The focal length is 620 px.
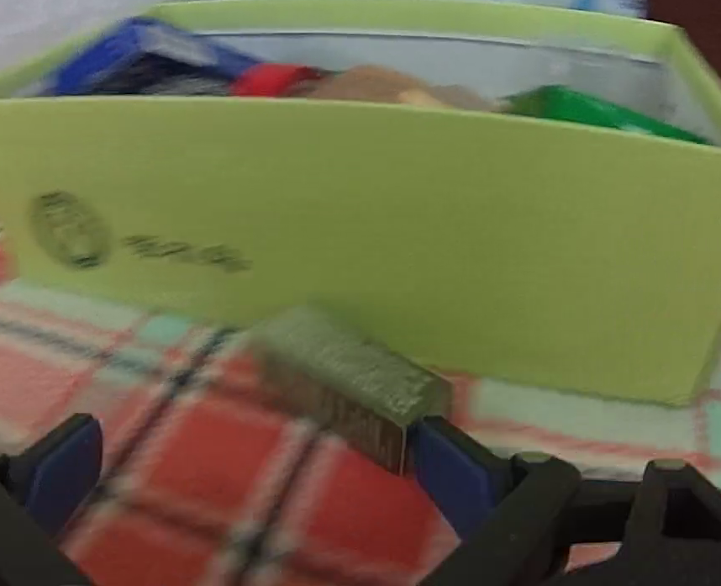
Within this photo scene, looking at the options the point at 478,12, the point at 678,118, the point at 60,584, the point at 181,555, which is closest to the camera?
the point at 60,584

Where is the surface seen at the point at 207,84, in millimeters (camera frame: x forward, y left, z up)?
(238, 60, 85)

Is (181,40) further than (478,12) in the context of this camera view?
No

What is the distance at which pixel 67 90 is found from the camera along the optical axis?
0.234 meters

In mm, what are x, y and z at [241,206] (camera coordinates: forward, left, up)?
(184, 35, 26)

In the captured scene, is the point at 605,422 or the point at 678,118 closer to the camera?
the point at 605,422

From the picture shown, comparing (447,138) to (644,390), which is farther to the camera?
(644,390)

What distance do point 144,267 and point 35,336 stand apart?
5.3 centimetres

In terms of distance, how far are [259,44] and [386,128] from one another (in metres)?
0.188

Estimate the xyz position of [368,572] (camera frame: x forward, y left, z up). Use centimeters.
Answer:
(14.6, -0.4, -7.0)

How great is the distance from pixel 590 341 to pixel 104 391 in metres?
0.155

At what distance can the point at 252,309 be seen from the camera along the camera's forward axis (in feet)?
0.689

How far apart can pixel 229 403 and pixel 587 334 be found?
0.364 ft

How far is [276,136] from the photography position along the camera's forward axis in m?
0.166

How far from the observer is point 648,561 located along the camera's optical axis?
6.4 centimetres

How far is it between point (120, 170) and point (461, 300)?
11.6cm

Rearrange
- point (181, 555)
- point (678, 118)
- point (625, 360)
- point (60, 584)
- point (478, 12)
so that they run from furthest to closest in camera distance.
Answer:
point (478, 12), point (678, 118), point (625, 360), point (181, 555), point (60, 584)

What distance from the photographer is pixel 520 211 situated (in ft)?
0.518

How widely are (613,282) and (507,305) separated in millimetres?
31

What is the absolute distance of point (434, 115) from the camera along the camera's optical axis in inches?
5.88

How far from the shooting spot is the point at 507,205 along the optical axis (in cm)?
15.8

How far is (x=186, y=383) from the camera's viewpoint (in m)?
0.198

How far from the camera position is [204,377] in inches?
7.90
